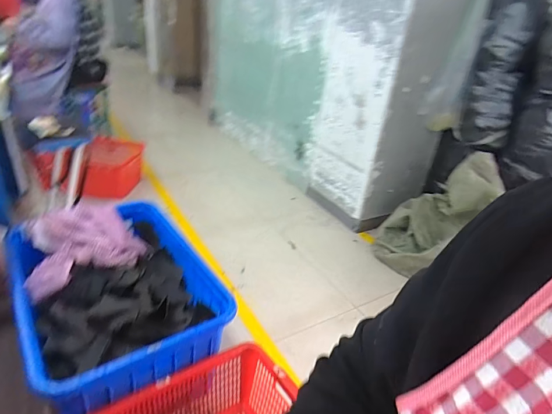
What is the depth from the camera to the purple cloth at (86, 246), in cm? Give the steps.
Edges: (24, 286), (143, 240)
Actual size across the line of sight: about 44.4 cm
Size in the image = sqrt((143 - 24)^2 + (286 - 240)^2) = 128 px
Focal length: about 370 px
Depth = focal length * actual size / size in the image = 370 * 44.4 / 128 = 128.3 cm
